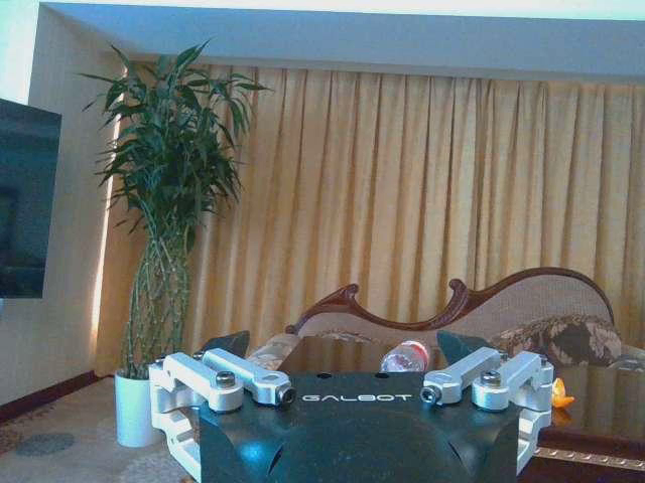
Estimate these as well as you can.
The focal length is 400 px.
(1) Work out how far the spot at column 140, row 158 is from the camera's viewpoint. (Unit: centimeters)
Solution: 200.8 cm
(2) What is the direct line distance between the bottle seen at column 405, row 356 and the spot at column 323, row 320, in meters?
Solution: 1.489 m
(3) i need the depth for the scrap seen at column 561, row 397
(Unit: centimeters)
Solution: 60.1 cm
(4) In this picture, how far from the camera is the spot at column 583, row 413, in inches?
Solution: 23.8 in
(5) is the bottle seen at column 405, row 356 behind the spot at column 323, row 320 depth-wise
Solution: no
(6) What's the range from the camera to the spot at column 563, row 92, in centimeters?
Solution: 268.3 cm
